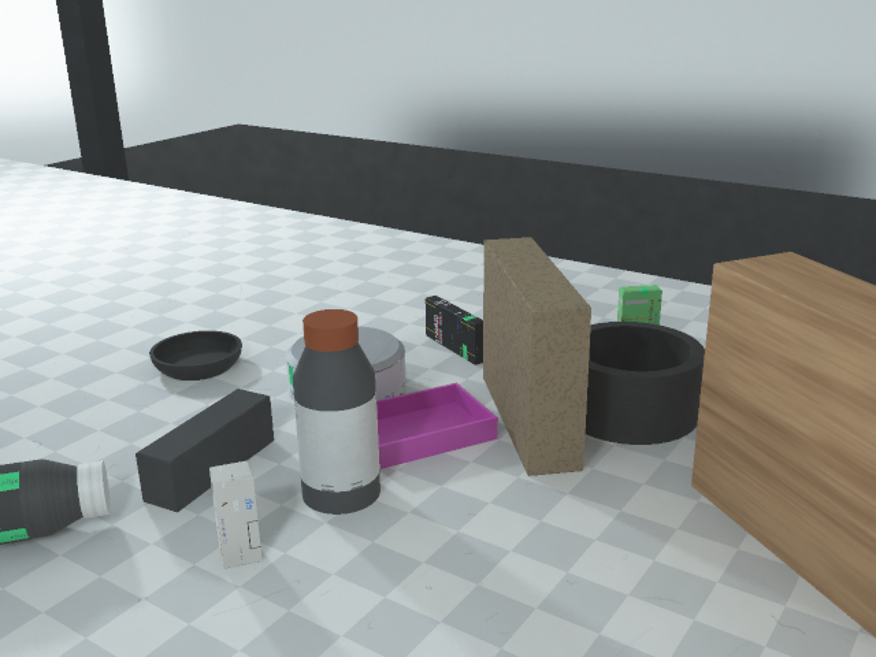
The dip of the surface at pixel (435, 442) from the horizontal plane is 90°.
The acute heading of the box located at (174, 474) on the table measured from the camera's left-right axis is 63°.
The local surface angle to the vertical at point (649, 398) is 0°.
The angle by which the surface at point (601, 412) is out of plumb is 0°.
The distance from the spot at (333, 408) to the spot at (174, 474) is 102 mm.
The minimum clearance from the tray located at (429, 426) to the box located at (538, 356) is 8 mm.
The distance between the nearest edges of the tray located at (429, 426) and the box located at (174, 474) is 47 mm.
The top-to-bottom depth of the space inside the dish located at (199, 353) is 12 mm.
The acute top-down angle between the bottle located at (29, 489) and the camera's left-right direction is 17°.
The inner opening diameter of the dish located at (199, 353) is 64 mm.
